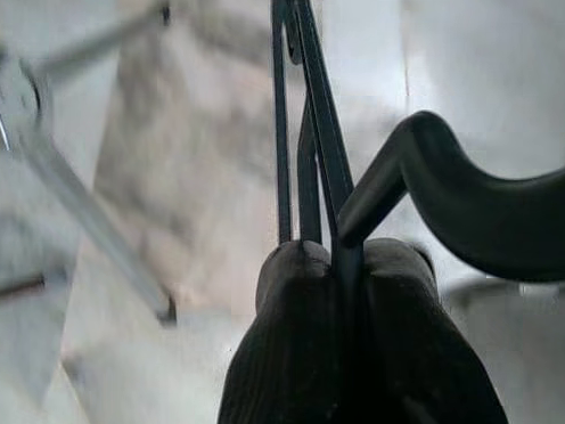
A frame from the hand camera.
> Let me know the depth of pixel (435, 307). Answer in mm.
66 mm.
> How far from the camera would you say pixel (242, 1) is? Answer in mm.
661 mm.
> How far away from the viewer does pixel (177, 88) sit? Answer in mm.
672 mm.
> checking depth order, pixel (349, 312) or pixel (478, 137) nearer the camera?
Pixel (349, 312).
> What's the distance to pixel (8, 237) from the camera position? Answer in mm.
700 mm.
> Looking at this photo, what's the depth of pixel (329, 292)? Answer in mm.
68 mm.
